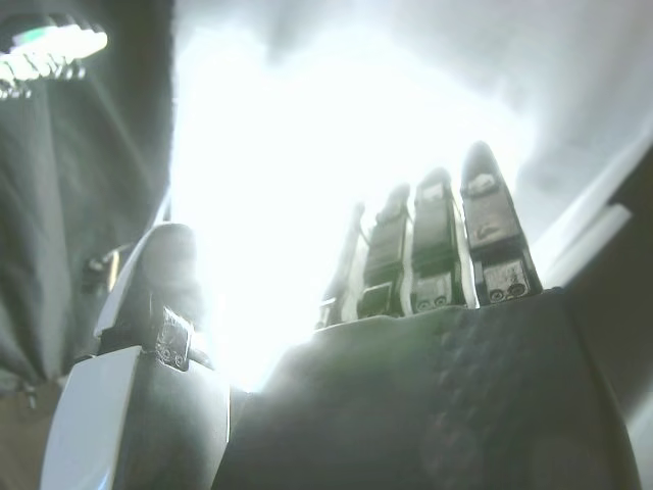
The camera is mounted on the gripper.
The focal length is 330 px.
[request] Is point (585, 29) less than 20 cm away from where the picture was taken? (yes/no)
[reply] No
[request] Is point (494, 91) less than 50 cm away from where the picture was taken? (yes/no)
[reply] Yes
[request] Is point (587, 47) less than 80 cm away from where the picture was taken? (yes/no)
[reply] Yes
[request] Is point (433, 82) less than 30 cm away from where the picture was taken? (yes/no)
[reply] No
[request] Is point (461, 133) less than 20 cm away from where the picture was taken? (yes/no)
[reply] No
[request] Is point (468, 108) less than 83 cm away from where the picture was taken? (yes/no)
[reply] Yes
